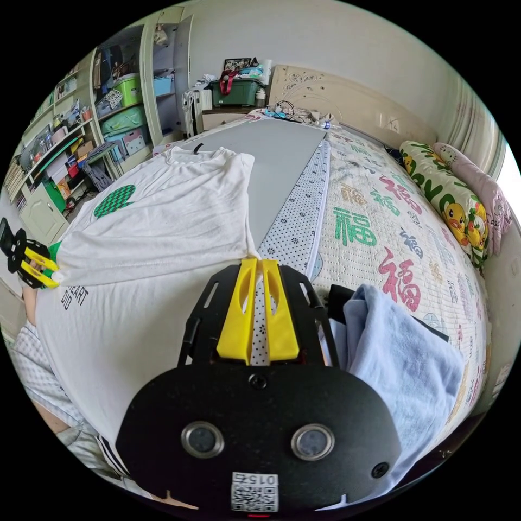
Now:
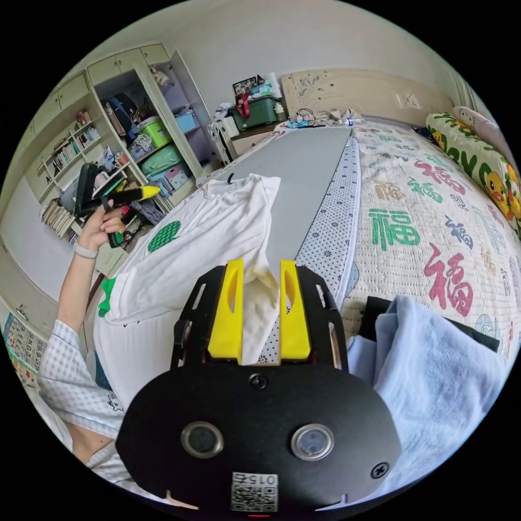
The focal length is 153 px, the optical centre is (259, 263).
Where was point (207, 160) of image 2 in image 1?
[169, 129]
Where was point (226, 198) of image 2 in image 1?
[191, 167]
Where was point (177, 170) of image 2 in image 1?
[136, 134]
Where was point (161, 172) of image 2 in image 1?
[120, 134]
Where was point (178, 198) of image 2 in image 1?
[131, 165]
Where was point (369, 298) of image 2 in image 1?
[332, 286]
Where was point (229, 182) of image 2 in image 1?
[196, 152]
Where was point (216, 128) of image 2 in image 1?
[190, 98]
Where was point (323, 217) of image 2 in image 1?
[292, 206]
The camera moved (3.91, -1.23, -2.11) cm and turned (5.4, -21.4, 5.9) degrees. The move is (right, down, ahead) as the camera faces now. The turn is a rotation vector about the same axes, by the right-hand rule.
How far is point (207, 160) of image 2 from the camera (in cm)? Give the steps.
Same point in image 1: (169, 129)
Lens distortion: too large to triangulate
Depth ≈ 276.2 cm
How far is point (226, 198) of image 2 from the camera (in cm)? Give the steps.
Same point in image 1: (191, 167)
Lens distortion: too large to triangulate
Depth ≈ 50.0 cm
